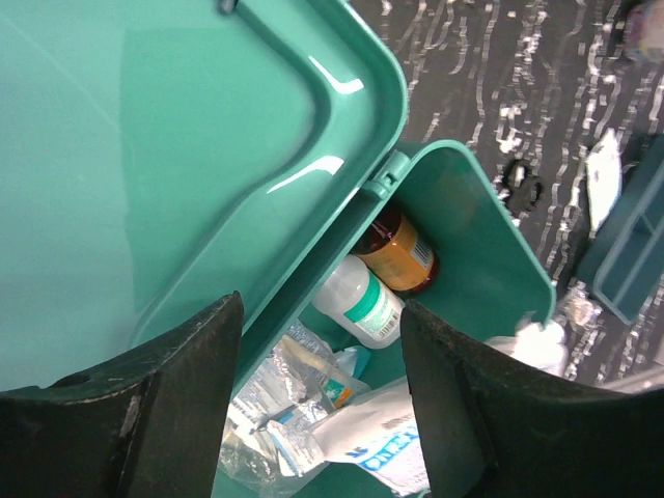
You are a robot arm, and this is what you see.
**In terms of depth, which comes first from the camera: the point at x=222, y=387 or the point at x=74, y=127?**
point at x=222, y=387

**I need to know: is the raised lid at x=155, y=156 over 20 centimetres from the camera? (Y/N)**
N

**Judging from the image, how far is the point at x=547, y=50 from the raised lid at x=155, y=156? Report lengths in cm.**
35.2

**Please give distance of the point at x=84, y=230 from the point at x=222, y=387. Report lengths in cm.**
8.1

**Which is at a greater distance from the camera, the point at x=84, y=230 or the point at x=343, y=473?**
point at x=343, y=473

